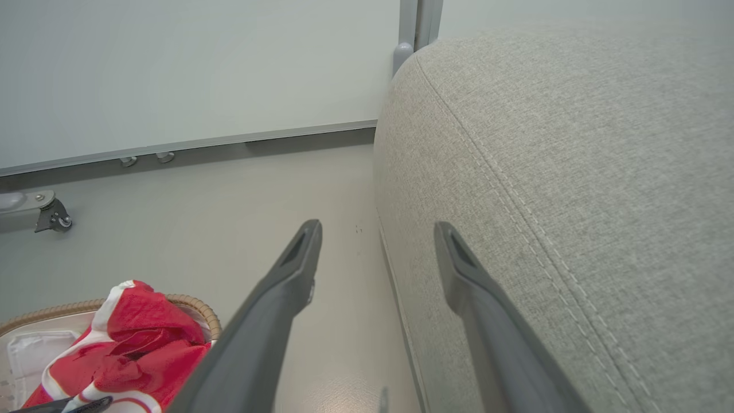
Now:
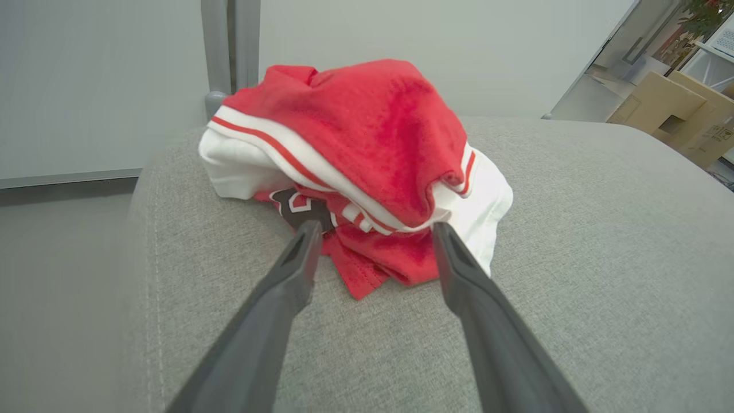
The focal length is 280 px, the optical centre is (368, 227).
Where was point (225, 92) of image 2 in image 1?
[410, 42]
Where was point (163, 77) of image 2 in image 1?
[360, 39]
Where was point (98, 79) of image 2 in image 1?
[313, 46]
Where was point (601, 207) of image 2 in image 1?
out of view
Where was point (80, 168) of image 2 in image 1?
[290, 128]
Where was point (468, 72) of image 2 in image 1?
out of view
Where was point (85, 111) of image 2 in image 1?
[300, 76]
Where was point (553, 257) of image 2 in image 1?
out of view
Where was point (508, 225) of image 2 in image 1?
out of view
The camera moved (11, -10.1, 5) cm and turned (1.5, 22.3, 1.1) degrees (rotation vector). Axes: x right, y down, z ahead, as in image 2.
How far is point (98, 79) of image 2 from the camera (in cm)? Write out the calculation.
Match in image 1: (313, 46)
Lens distortion: too large to triangulate
Depth by eye ≈ 40.5 cm
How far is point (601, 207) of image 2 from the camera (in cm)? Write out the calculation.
Match in image 1: out of view, so can't triangulate
Depth by eye ≈ 28.5 cm
